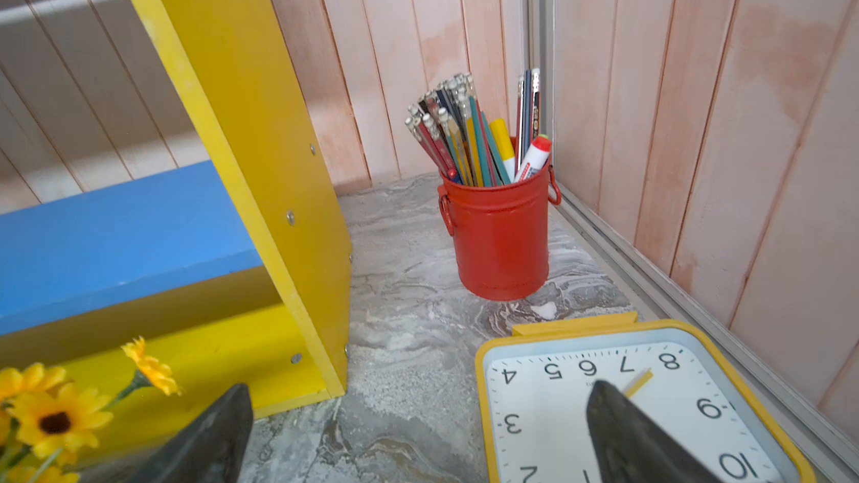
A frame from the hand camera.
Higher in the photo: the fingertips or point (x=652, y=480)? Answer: the fingertips
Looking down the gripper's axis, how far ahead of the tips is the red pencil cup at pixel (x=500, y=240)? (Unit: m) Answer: 0.189 metres
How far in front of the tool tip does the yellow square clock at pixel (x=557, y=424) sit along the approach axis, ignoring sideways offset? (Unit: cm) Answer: 6.7 centimetres
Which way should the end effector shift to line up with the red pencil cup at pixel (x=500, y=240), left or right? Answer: right
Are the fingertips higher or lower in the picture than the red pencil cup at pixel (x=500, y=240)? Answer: lower
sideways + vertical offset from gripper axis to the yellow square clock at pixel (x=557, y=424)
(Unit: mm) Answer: 80 millimetres right / 112 millimetres down
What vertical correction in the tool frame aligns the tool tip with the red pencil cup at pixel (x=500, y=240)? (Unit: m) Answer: 0.066 metres down
